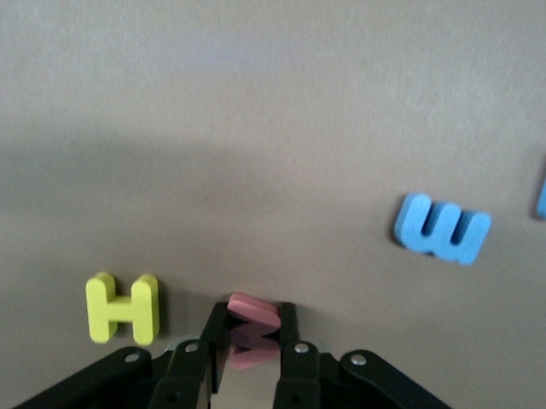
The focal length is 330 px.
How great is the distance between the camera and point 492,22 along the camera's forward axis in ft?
0.424

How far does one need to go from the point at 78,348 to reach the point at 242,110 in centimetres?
13.8

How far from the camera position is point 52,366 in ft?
0.528

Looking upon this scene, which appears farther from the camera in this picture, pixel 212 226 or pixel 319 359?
pixel 212 226

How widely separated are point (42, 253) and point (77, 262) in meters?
0.016

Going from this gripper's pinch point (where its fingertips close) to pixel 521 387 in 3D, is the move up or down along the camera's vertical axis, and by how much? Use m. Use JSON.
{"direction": "down", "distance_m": 0.028}

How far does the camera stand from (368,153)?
0.140 m

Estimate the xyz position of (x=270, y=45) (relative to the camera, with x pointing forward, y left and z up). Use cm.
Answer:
(13.1, 0.2, 6.5)

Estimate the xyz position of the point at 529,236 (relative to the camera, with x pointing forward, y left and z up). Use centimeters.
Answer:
(14.8, -11.5, -1.3)

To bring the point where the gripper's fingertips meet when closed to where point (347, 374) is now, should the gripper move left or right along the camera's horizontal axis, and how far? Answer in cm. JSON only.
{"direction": "right", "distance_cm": 3.3}

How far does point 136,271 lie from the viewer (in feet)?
0.495

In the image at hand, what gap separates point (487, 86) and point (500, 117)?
0.014m

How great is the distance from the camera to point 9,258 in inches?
5.86

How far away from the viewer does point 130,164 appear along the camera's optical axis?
0.460ft

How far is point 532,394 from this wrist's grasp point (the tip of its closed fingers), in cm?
14.3

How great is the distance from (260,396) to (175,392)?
0.093 m

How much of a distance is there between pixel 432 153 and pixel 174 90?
11.1 centimetres

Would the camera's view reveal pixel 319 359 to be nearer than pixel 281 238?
Yes

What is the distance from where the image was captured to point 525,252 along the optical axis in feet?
0.492

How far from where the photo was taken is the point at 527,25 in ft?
0.425

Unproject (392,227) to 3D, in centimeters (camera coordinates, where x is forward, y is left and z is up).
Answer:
(14.7, -5.2, -0.9)

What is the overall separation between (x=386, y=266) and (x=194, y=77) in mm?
117

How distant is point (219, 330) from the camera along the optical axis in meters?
0.134

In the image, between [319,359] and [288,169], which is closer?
[319,359]

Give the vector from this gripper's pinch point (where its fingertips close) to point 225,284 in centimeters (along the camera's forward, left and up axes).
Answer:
(-1.2, 1.3, 2.7)
